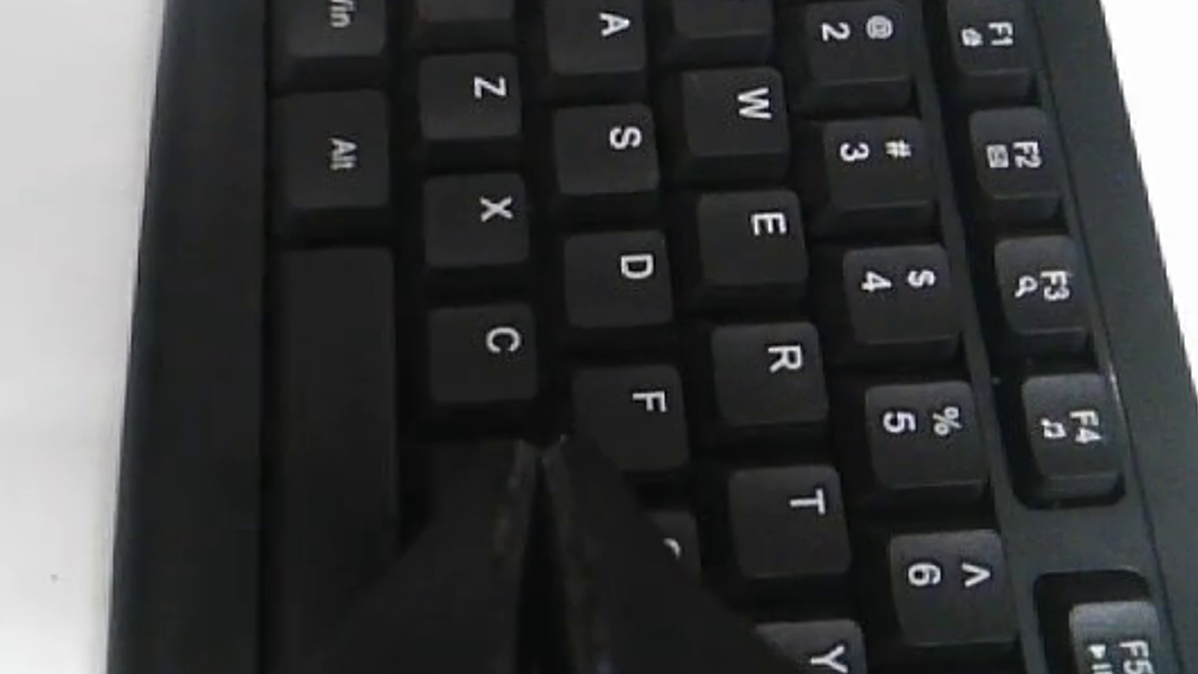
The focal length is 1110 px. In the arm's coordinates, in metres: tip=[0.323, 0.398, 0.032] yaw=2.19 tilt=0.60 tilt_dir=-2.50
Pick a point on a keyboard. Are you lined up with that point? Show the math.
Keyboard: at (667, 118)
Where the gripper would land if it went straight down: (533, 574)
Gap right in the image ~ 0.019 m
Gap up in the image ~ 0.063 m
Image right, in the arm's axes = (cos(yaw), sin(yaw)) = (cos(2.19), sin(2.19)) = (-0.580, 0.814)
Image up, in the arm's axes = (-sin(yaw), cos(yaw)) = (-0.814, -0.580)
Move = gap right * image right + gap up * image up = 0.019 * (-0.580, 0.814) + 0.063 * (-0.814, -0.580) = (-0.062, -0.021) m
New position = tip + move = (0.323, 0.398) + (-0.062, -0.021) = (0.261, 0.377) m
Distance to move = sqrt((-0.062)**2 + (-0.021)**2) = 0.065 m
Lined up (within 0.02 m)? 0.065 >= 0.02, so no
